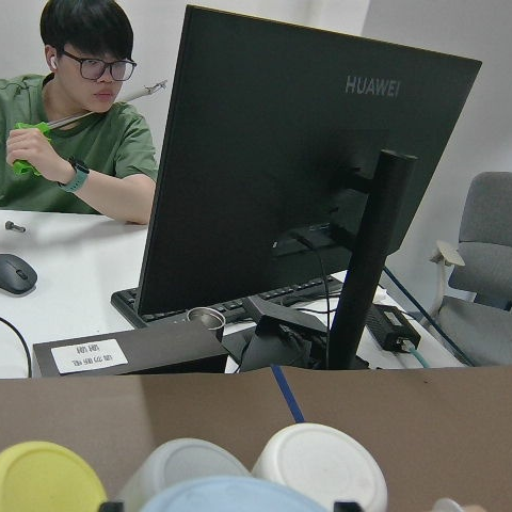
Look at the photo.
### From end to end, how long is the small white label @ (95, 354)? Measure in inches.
3.1 inches, roughly.

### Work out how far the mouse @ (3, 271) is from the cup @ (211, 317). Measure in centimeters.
I'd say 35.3 centimeters.

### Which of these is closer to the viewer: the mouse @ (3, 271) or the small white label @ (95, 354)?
Looks like the small white label.

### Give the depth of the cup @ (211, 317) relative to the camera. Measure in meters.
About 0.718 meters.

